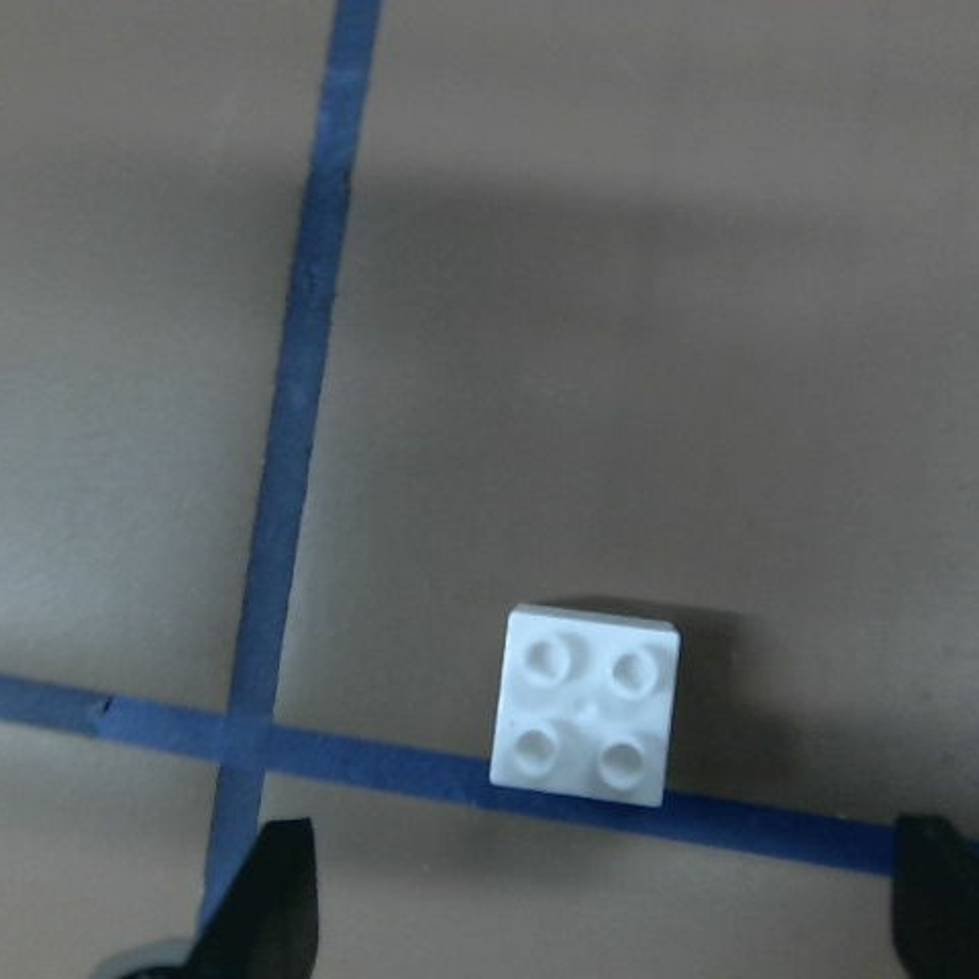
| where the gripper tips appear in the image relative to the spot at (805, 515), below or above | below |
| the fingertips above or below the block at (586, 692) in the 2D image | below |
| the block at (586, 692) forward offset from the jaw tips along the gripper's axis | 7 mm |
